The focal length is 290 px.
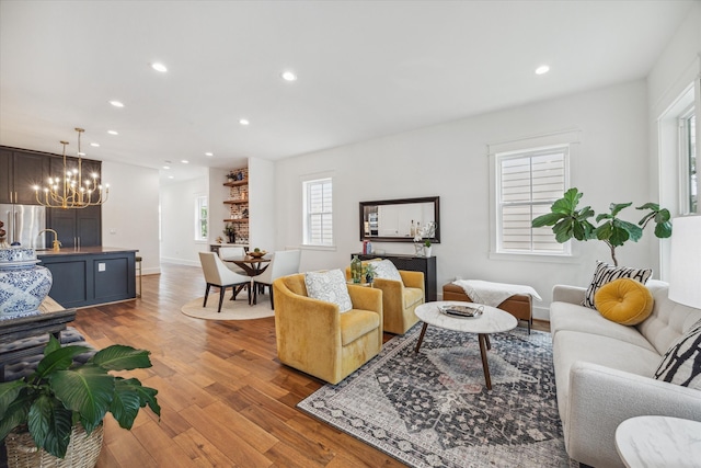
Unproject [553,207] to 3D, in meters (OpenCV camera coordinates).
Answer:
(2.26, -0.29, 3.20)

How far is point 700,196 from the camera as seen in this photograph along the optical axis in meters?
2.13

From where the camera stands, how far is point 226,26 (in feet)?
7.56

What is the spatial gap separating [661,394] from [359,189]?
184 inches

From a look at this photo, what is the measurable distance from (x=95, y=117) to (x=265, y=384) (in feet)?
14.8

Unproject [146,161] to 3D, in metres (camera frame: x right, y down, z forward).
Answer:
(-4.86, -1.72, 6.83)

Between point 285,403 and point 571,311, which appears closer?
point 285,403

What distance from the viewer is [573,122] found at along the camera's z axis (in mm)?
3551

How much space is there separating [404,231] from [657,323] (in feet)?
10.4

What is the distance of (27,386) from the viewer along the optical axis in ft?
3.89

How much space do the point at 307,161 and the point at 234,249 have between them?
7.92ft

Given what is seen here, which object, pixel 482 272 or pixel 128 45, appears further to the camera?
pixel 482 272

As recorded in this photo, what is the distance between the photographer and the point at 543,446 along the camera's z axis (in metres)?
1.60

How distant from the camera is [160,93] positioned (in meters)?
3.41

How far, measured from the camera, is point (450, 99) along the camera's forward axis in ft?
11.9

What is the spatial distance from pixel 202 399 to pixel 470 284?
309cm

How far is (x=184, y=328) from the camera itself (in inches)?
139

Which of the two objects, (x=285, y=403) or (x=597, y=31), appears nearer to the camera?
(x=285, y=403)

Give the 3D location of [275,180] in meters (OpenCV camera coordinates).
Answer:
(-1.79, -1.28, 6.85)

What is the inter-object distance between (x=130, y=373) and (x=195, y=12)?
2.96m

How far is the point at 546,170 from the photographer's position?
12.4 ft

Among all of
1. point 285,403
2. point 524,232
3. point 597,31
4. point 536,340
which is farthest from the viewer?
point 524,232

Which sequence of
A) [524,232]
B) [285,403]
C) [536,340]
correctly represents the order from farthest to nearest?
[524,232], [536,340], [285,403]
